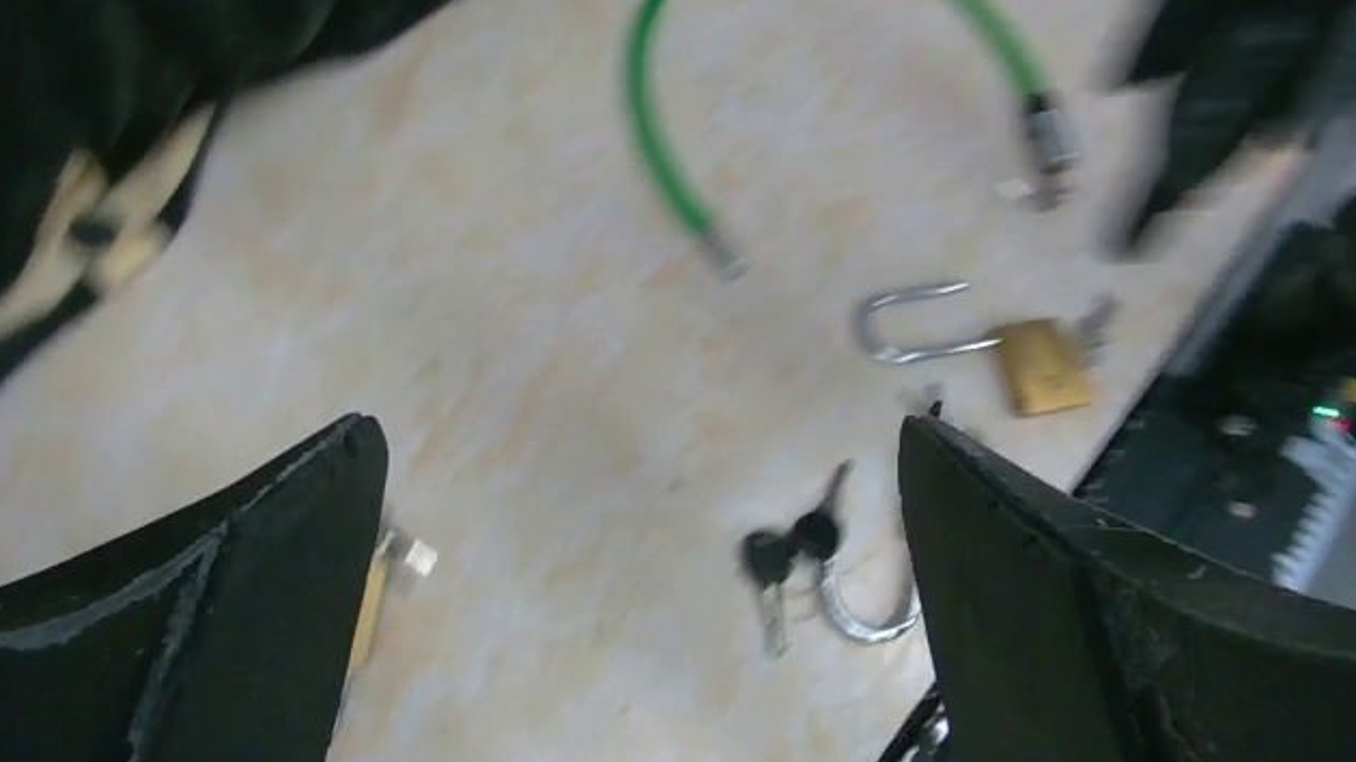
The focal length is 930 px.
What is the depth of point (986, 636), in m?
0.11
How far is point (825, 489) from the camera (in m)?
0.51
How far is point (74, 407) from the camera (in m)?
0.46
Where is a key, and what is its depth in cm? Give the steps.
Position in the image: (769, 552)
Edges: (768, 530), (768, 655)
Size in pixels = 655 - 530 = 125 px
True size ≈ 6.2 cm
Distance from the camera = focal length * true size / size in pixels = 930 * 6.2 / 125 = 46.1 cm
